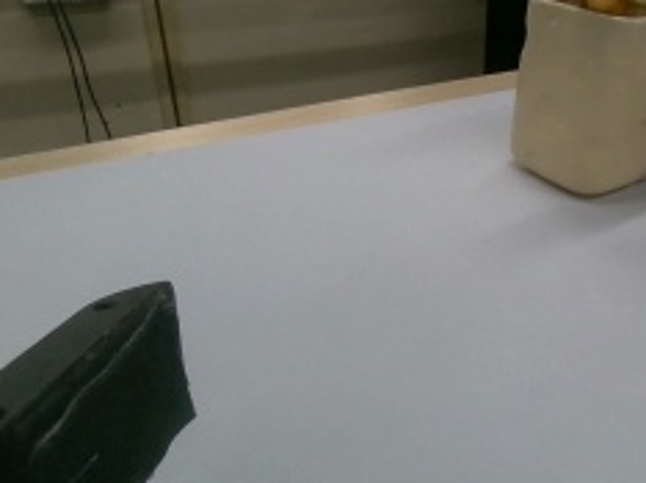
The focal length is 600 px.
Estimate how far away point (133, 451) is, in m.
0.078
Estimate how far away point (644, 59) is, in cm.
32.5
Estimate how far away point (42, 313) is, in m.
0.266
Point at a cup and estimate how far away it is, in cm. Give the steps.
Pixel: (603, 86)
Endpoints: (587, 193), (614, 16)
Apparent size = √((614 - 587)² + (193 - 16)²) = 179 px
Physical size ≈ 10.2 cm
Distance from the camera = focal length · physical size / apparent size = 600 · 10.2 / 179 = 34.2 cm
